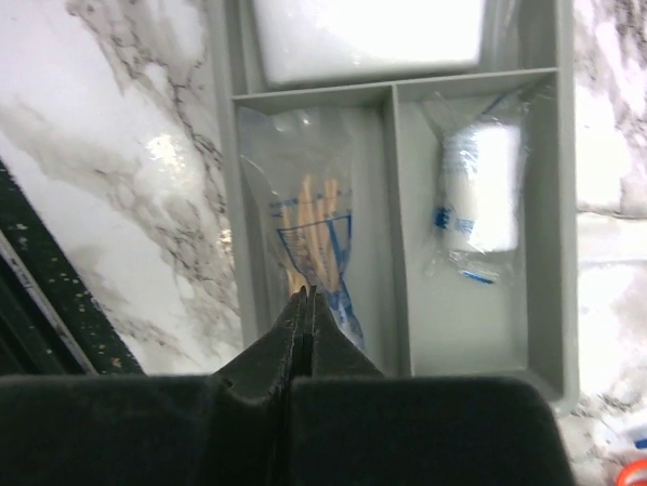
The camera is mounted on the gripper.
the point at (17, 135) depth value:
0.211 metres.
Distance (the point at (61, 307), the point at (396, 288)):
0.174 metres.
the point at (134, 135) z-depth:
0.209 metres.
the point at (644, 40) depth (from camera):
0.199 metres.
